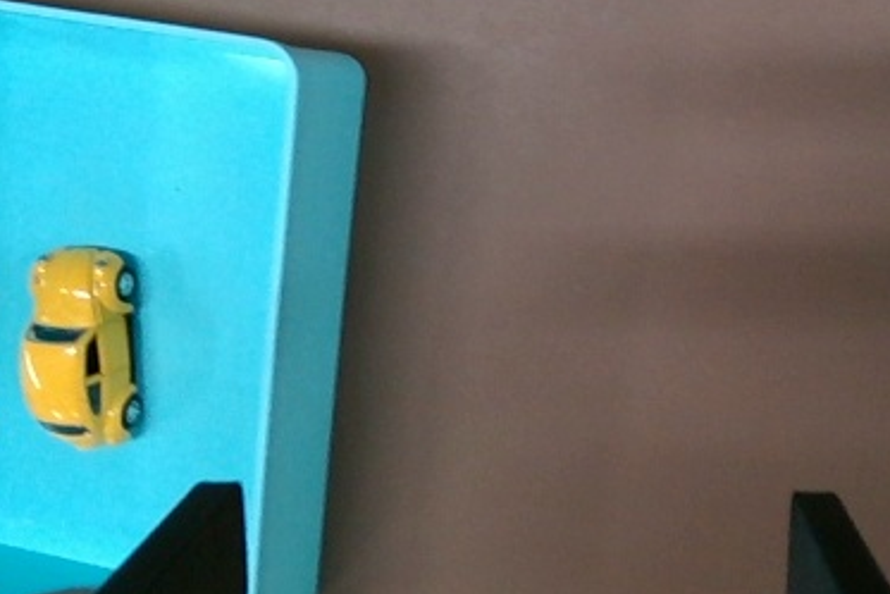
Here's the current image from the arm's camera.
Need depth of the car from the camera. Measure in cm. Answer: 45.4cm.
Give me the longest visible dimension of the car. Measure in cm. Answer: 10.2cm.
